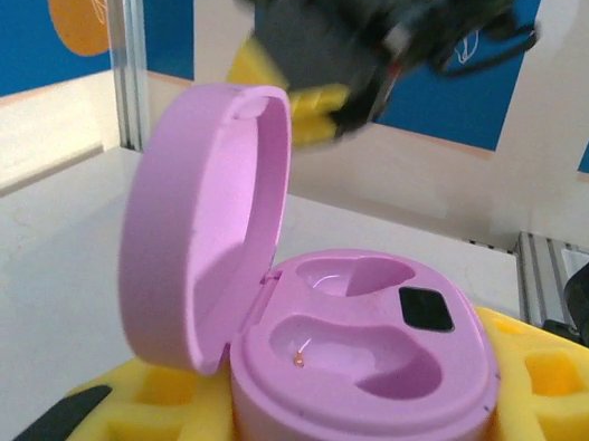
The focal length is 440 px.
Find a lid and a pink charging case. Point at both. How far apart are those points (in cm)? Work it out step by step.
Lid: pixel (182, 278), depth: about 5.1 cm
Pink charging case: pixel (349, 345), depth: about 6.9 cm
Offset across the image: about 2.4 cm
Depth offset = 6.9 - 5.1 = 1.8 cm
Straight-line distance = sqrt(offset across the image^2 + depth offset^2) = sqrt(2.4^2 + 1.8^2) = 3.0 cm
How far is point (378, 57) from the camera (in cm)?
22.4
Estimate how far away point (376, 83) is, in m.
0.232
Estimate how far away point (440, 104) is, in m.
0.678
